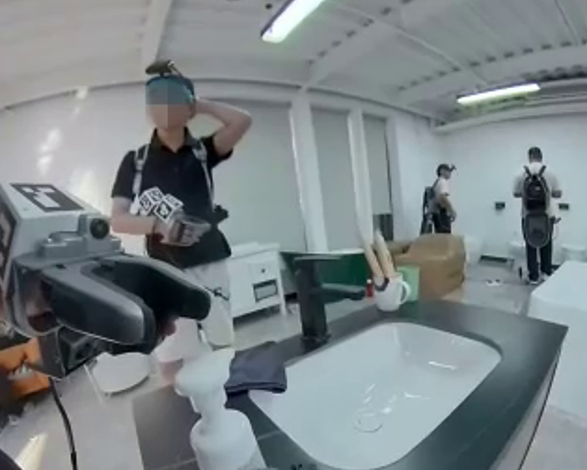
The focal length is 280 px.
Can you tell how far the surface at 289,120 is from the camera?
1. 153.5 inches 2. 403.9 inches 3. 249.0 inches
1
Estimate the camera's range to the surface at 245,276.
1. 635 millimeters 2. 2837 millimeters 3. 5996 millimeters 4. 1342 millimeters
2
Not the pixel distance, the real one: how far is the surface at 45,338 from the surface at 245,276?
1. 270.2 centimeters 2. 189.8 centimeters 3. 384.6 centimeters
1
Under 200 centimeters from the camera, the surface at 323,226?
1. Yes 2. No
2
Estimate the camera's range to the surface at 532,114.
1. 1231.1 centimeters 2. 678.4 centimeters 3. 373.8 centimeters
3
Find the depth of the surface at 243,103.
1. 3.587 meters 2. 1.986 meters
1
